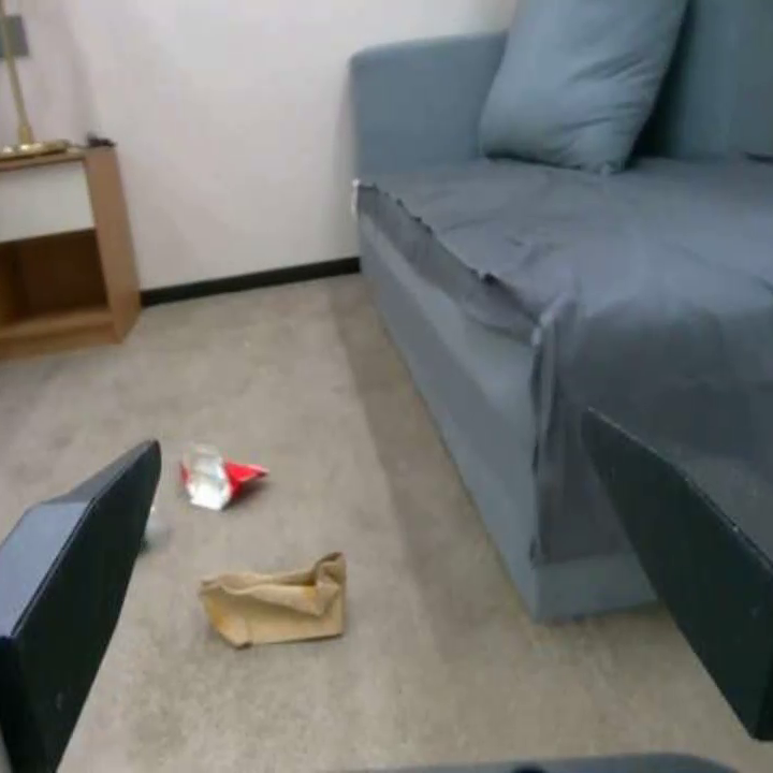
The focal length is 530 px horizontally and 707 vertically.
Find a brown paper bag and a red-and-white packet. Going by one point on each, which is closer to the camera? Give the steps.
Brown paper bag: at (277, 600), depth ≈ 64.3 cm
Red-and-white packet: at (217, 478), depth ≈ 89.4 cm
Depths: 64.3 < 89.4
Closer: brown paper bag
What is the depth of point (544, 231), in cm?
72.2
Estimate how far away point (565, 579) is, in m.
0.57
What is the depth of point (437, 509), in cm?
82.6
